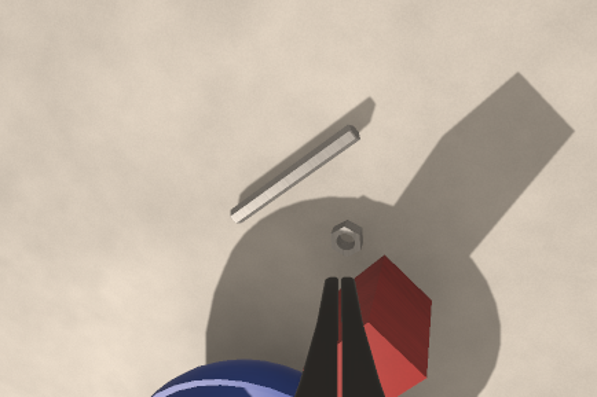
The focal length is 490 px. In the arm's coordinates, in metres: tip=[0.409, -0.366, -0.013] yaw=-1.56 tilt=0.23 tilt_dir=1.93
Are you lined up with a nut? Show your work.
Nut: pixel (344, 245)
Where the gripper would land: (384, 163)
Error right in the image ≈ -0.016 m
Error up in the image ≈ -0.039 m
Image right, in the arm's axes = (cos(yaw), sin(yaw)) = (cos(-1.56), sin(-1.56)) = (0.011, -1.000)
Image up, in the arm's axes = (-sin(yaw), cos(yaw)) = (1.000, 0.011)
Move = error right × image right + error up × image up = -0.016 × (0.011, -1.000) + (-0.039) × (1.000, 0.011) = (-0.039, 0.016) m
Goal = tip + move = (0.409, -0.366) + (-0.039, 0.016) = (0.370, -0.350) m
Length of the move = √((-0.039)² + 0.016²) = 0.042 m
Lined up (within 0.02 m)? 0.042 ≥ 0.02, so no
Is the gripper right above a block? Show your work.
Block: pixel (392, 326)
Where the gripper would land: (384, 163)
Error right in the image ≈ 0.009 m
Error up in the image ≈ -0.051 m
Image right, in the arm's axes = (cos(yaw), sin(yaw)) = (cos(-1.56), sin(-1.56)) = (0.011, -1.000)
Image up, in the arm's axes = (-sin(yaw), cos(yaw)) = (1.000, 0.011)
Move = error right × image right + error up × image up = 0.009 × (0.011, -1.000) + (-0.051) × (1.000, 0.011) = (-0.051, -0.010) m
Goal = tip + move = (0.409, -0.366) + (-0.051, -0.010) = (0.358, -0.376) m
Length of the move = √((-0.051)² + (-0.010)²) = 0.052 m
Lined up (within 0.02 m)? 0.052 ≥ 0.02, so no
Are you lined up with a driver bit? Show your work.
Driver bit: pixel (296, 173)
Where the gripper would land: (384, 163)
Error right in the image ≈ -0.037 m
Error up in the image ≈ -0.005 m
Image right, in the arm's axes = (cos(yaw), sin(yaw)) = (cos(-1.56), sin(-1.56)) = (0.011, -1.000)
Image up, in the arm's axes = (-sin(yaw), cos(yaw)) = (1.000, 0.011)
Move = error right × image right + error up × image up = -0.037 × (0.011, -1.000) + (-0.005) × (1.000, 0.011) = (-0.005, 0.037) m
Goal = tip + move = (0.409, -0.366) + (-0.005, 0.037) = (0.404, -0.329) m
Length of the move = √((-0.005)² + 0.037²) = 0.037 m
Lined up (within 0.02 m)? 0.037 ≥ 0.02, so no
